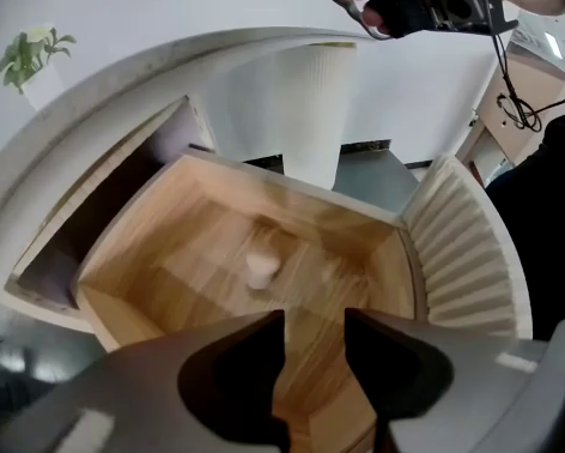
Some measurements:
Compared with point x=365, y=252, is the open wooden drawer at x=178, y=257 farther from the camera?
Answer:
Yes
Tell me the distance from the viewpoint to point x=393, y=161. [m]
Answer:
I'd say 1.236 meters.
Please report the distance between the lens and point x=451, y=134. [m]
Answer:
Somewhere near 1.096 meters.
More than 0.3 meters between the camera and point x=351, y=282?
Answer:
No
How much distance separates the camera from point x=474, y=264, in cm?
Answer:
Roughly 6.8 centimeters from the viewpoint.
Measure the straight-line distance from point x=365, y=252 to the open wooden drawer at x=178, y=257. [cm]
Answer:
About 25.6 centimeters apart.
